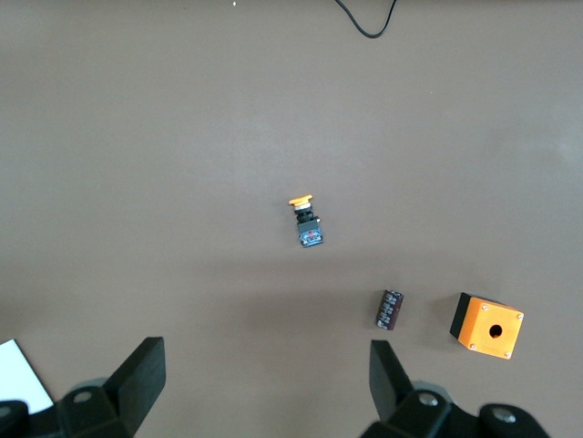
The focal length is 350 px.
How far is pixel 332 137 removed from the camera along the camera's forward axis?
0.580 metres

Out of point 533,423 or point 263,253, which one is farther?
point 263,253

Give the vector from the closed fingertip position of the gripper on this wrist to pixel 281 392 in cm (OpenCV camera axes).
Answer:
(-1.0, 24.0, 44.6)

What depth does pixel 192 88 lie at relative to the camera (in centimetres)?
57.0

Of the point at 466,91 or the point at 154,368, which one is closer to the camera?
the point at 154,368

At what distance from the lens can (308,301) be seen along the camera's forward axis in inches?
23.60

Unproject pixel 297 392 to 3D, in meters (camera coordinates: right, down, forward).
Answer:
(0.006, 0.300, 0.611)

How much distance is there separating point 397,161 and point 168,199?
38.6cm

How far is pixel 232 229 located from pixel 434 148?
361 millimetres

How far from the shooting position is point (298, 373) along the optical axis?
60.8 centimetres

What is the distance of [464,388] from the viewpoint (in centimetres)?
61.5

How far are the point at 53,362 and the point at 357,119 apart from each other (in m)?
0.661

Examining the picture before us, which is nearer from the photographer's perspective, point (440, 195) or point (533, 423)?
point (533, 423)

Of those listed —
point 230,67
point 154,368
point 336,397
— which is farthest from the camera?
point 336,397

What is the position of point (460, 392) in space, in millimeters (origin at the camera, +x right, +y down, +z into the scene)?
(294, 303, 615)

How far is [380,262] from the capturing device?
59.6 centimetres

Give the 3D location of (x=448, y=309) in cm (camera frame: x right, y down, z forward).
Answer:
(26.7, 15.4, 60.4)

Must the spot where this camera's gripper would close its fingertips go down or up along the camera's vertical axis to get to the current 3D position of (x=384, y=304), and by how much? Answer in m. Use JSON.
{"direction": "down", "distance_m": 0.079}

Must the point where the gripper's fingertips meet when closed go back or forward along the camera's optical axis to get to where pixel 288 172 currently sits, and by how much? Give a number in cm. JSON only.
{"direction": "forward", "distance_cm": 42.0}

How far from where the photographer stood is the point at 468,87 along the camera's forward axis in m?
0.577

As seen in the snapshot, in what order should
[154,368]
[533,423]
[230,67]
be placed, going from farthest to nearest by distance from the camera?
[230,67]
[154,368]
[533,423]

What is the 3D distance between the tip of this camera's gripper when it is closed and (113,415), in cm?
7.4

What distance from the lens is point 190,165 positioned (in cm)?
58.0

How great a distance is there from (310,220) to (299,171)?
0.084 metres

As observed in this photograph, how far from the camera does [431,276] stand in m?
0.599

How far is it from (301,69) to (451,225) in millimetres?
359

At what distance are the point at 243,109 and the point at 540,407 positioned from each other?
2.395 feet
